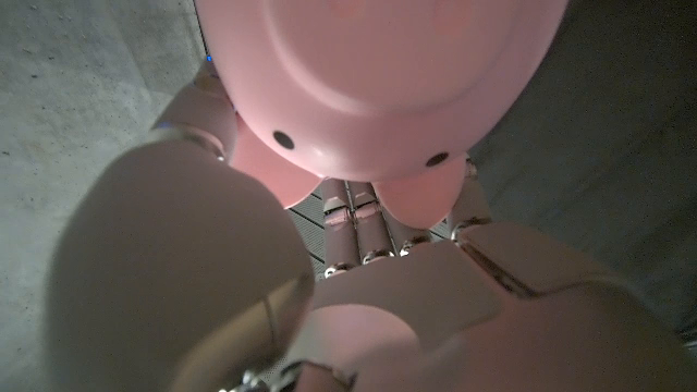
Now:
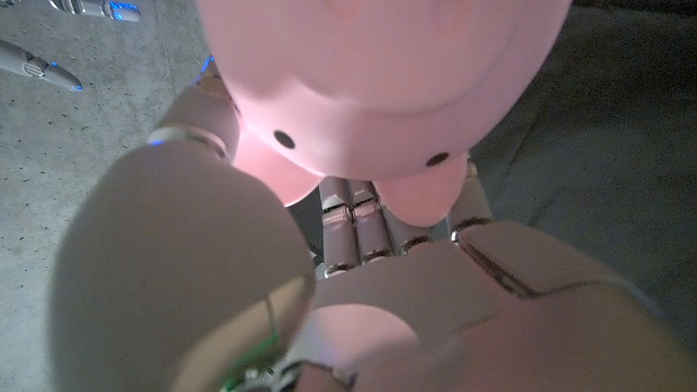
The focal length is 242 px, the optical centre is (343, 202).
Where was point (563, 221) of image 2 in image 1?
[583, 47]
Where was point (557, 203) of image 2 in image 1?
[580, 20]
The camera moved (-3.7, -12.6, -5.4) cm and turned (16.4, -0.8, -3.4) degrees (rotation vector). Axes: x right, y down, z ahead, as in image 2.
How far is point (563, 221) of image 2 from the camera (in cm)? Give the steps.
In image 1: (583, 47)
Lens distortion: small, but non-square pixels can throw off triangulation
Depth by eye ≈ 49.7 cm
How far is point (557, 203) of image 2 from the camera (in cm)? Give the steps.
In image 1: (580, 20)
Lens distortion: small, but non-square pixels can throw off triangulation
Depth by eye ≈ 49.1 cm
